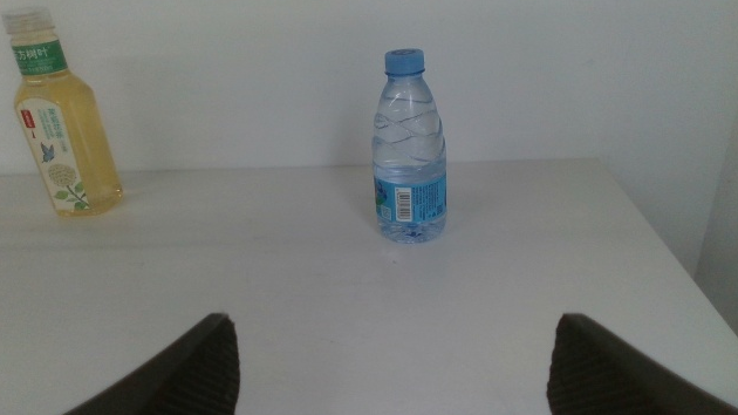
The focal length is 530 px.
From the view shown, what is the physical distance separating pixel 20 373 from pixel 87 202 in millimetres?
241

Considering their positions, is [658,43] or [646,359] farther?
[658,43]

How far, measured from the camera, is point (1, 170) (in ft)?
2.297

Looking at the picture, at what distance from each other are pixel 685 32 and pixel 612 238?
25.6 cm

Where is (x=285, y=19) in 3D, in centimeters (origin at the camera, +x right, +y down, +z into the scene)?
(-9.1, -20.5, 58.0)

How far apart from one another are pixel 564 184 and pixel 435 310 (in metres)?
0.266

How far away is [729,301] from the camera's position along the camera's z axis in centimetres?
64.7

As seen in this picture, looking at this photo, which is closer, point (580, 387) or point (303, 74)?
point (580, 387)

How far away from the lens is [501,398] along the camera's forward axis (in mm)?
323

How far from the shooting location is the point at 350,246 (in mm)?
491

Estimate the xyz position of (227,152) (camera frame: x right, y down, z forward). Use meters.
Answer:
(-0.177, -0.068, 0.666)

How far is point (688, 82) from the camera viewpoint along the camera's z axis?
1.931 feet

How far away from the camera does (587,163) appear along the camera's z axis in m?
0.629

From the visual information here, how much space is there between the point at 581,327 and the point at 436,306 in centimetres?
30.6

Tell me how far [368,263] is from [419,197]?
73mm

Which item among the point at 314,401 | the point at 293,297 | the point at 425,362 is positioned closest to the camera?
the point at 314,401

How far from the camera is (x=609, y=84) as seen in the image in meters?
0.595

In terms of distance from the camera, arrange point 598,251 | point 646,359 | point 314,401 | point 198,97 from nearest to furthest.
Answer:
point 646,359
point 314,401
point 598,251
point 198,97

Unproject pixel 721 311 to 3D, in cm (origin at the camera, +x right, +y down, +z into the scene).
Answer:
(43.9, 12.9, 66.5)

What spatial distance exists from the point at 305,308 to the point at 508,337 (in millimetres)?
153

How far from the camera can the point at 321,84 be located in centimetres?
61.5

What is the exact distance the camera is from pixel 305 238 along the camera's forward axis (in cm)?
50.8

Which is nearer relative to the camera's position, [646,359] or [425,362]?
[646,359]
